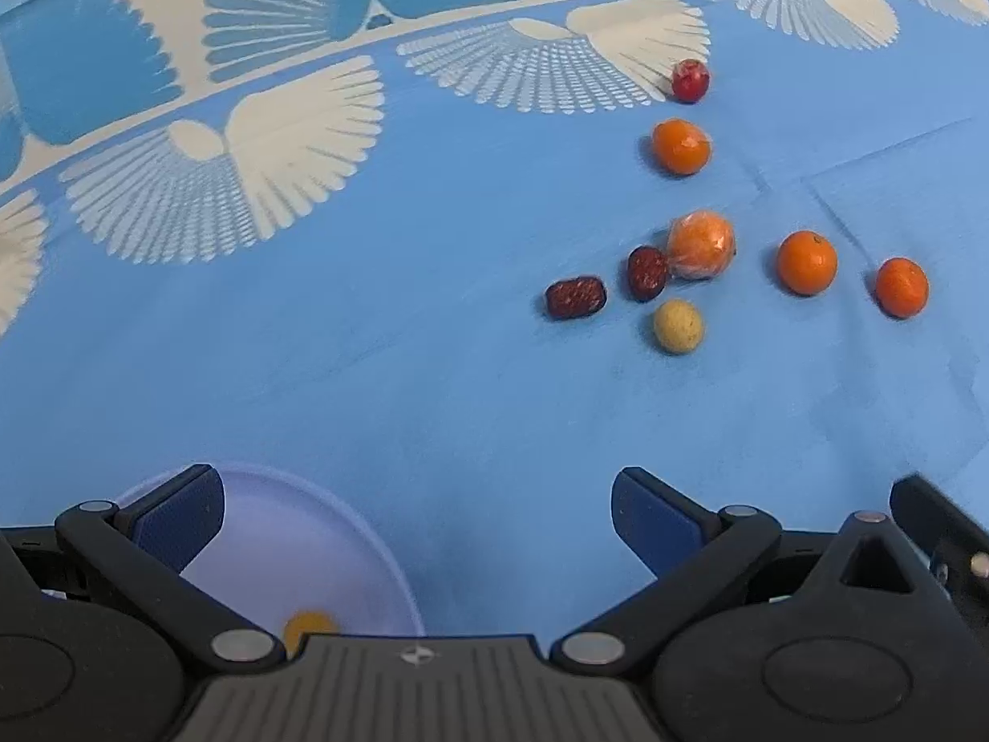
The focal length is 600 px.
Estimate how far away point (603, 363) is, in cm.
29.8
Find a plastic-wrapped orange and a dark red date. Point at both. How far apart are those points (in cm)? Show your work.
Plastic-wrapped orange: at (700, 241), depth ≈ 29.6 cm
Dark red date: at (580, 296), depth ≈ 30.6 cm
Difference across the image ≈ 7.4 cm
Depth difference = 30.6 - 29.6 = 1.0 cm
Straight-line distance = √(difference across the image² + depth difference²) = √(7.4² + 1.0²) = 7.5 cm
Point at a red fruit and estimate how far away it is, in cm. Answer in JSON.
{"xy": [691, 75], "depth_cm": 37.6}
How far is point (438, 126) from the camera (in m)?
0.412
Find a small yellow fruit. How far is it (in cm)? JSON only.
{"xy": [678, 325], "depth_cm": 28.3}
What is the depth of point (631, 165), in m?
0.366
